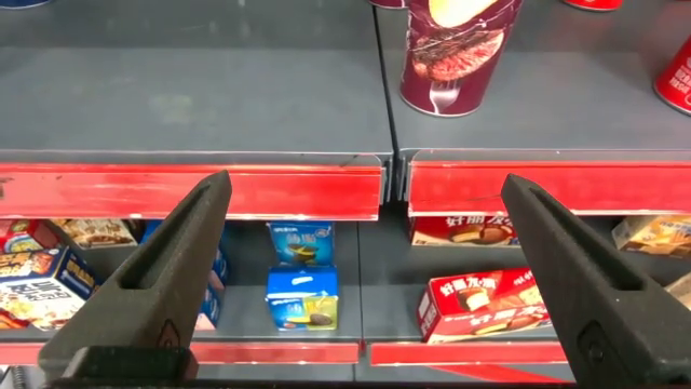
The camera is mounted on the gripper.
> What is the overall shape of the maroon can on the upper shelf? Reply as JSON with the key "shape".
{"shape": "cylinder"}
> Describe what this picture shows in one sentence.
Two dark gripper fingers reach toward grey store shelves with red front edges, which hold cans on the upper level and boxed and packaged snacks below.
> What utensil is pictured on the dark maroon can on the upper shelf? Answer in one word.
Fork
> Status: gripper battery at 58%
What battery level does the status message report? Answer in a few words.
58%
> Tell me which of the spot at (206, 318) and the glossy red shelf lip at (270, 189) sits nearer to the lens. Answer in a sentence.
Pretty sure it's the glossy red shelf lip at (270, 189).
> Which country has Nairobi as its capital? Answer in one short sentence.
Nairobi is the capital of Kenya.
